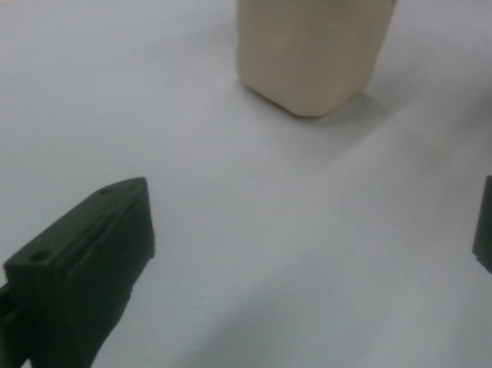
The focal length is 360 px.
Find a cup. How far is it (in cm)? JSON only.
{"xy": [312, 37], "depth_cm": 19.7}
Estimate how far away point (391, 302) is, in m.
0.158
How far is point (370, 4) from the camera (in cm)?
19.9
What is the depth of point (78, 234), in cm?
6.5
